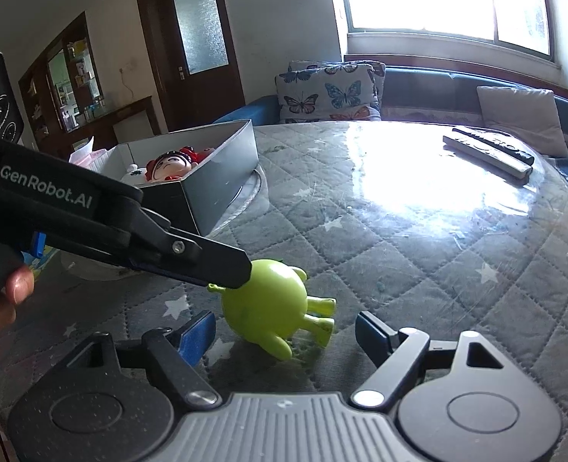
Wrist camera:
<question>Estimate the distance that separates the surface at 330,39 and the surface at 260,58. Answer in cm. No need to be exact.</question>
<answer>53 cm</answer>
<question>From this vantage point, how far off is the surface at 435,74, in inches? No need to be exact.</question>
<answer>55 in</answer>
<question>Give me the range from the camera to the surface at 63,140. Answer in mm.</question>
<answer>1937 mm</answer>
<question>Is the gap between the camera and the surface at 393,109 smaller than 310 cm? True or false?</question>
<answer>True</answer>
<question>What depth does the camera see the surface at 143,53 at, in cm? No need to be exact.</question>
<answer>198 cm</answer>
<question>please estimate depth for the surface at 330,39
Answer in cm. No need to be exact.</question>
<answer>158 cm</answer>
